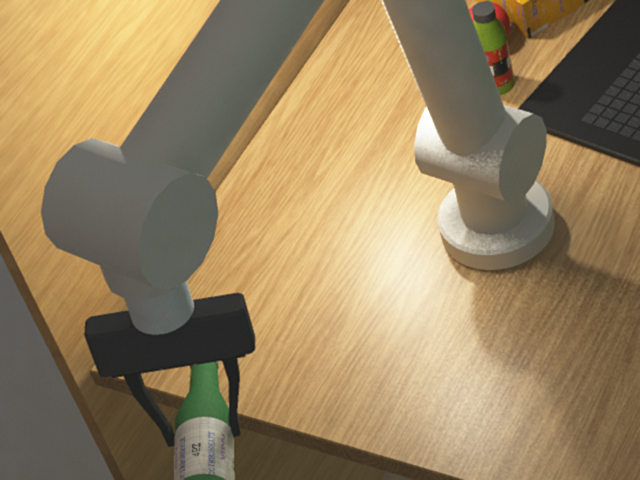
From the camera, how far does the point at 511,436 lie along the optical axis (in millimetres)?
1987

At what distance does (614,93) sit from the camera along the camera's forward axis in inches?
91.11

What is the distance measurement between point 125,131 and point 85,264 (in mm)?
172

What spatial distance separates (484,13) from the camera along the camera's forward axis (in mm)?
2293

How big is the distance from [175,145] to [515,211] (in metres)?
0.669

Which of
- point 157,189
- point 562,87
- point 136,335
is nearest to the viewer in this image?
point 157,189

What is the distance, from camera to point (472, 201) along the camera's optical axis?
2.124m

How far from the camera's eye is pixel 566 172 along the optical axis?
7.390 ft

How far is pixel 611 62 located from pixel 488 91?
1.370 ft

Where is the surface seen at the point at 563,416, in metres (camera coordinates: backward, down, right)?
(-1.991, 0.198, 0.274)

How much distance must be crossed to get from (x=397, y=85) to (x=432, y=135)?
1.205 ft

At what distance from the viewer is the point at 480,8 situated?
2302mm

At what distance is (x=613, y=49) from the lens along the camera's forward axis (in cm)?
237.5

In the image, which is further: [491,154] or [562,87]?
[562,87]

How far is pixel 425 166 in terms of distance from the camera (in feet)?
6.910

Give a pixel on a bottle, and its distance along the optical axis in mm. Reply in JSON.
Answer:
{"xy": [203, 430], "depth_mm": 1774}

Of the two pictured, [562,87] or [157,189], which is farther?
[562,87]

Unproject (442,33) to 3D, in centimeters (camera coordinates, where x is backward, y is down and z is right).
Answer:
(-189.0, -22.0, 13.1)
